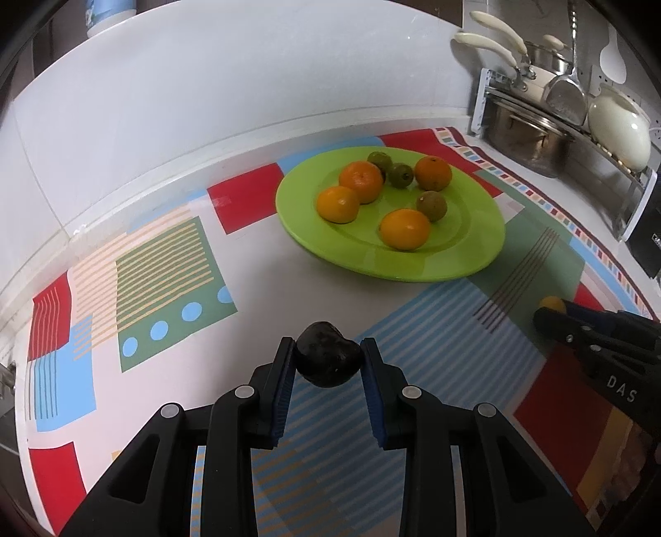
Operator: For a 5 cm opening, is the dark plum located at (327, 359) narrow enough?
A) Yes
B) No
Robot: A
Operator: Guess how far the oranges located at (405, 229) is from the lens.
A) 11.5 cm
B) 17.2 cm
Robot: B
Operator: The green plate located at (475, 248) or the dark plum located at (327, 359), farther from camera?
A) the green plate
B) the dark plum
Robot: A
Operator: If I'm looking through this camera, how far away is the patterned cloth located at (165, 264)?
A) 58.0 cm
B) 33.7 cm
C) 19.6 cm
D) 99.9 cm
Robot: C
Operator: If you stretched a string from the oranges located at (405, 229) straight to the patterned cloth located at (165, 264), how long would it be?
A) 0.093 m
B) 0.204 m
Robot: B
